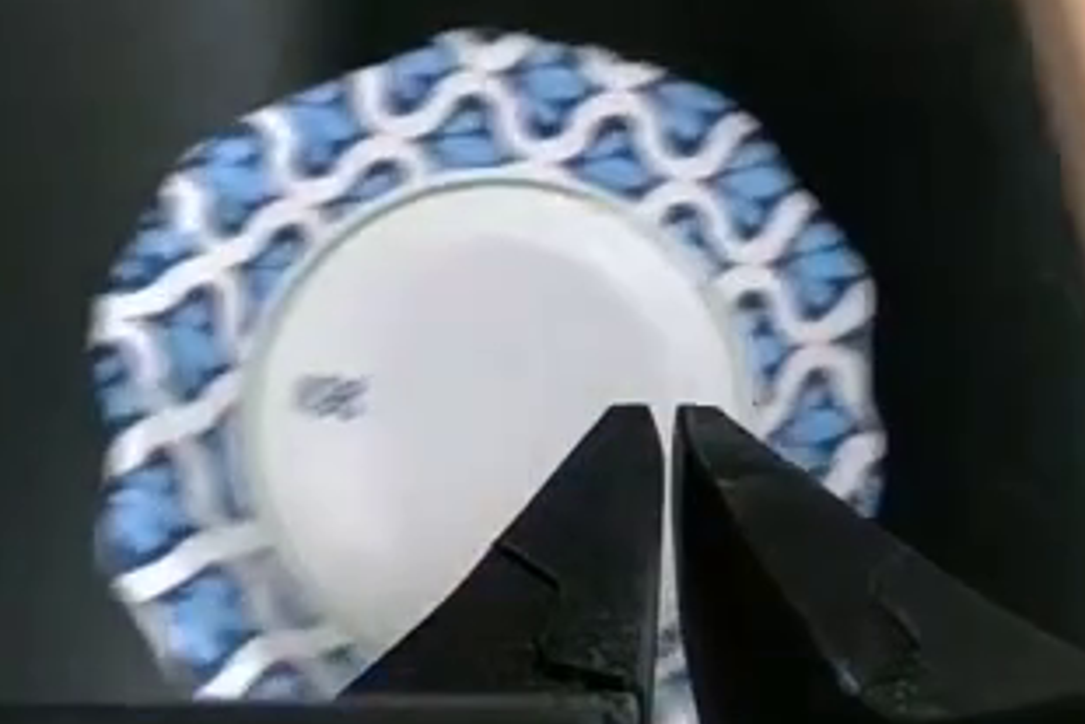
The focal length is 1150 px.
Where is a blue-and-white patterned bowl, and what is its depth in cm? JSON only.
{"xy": [495, 243], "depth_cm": 30.5}
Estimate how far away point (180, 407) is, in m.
0.261
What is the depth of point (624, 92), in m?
0.289
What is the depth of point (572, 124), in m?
0.297
